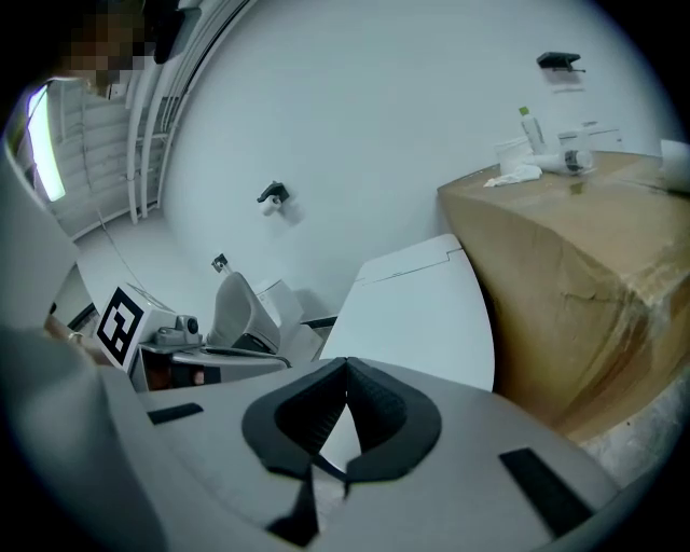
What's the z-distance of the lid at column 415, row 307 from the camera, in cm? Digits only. 35.8
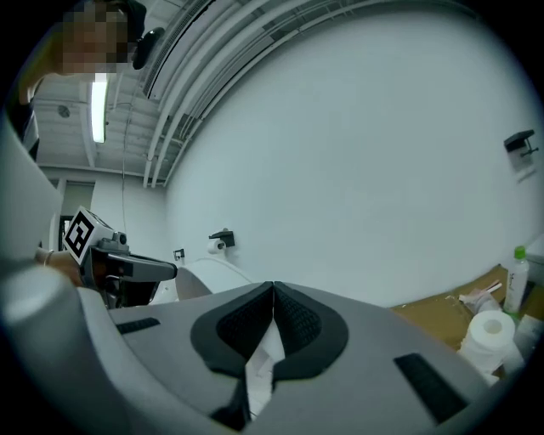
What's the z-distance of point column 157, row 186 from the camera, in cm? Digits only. 214.3
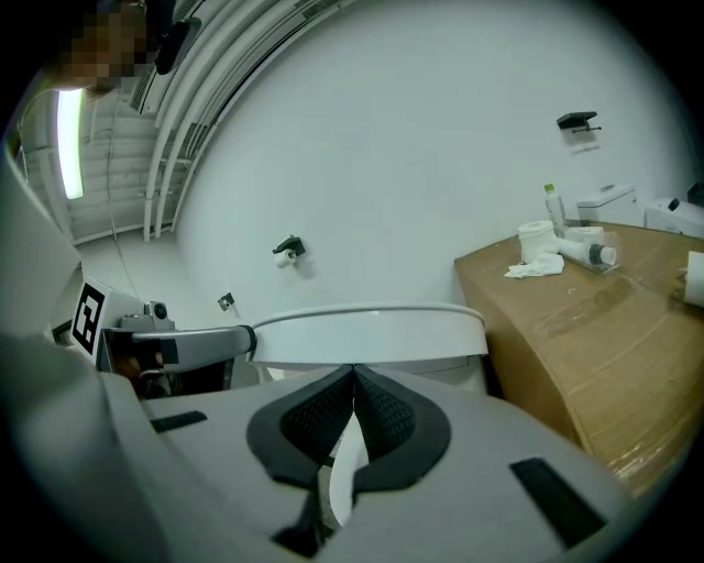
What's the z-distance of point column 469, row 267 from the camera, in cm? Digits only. 51.5
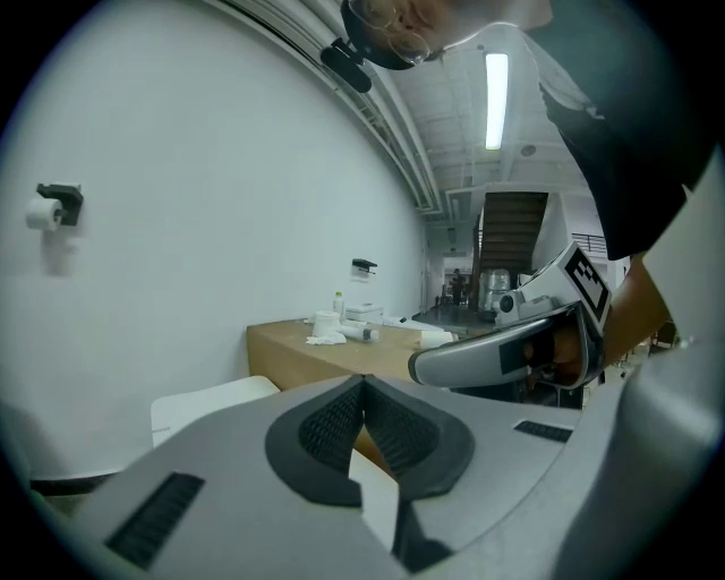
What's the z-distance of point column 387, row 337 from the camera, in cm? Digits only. 72.5
